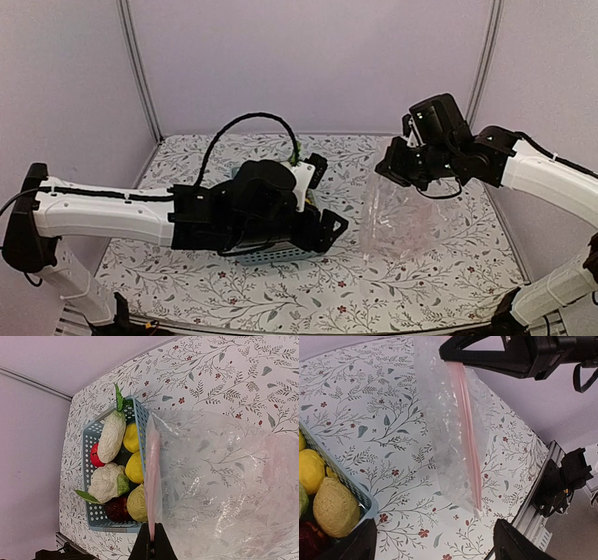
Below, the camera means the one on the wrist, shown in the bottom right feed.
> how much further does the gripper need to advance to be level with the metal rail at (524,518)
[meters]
0.168 meters
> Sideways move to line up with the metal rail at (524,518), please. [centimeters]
right 20.7 centimeters
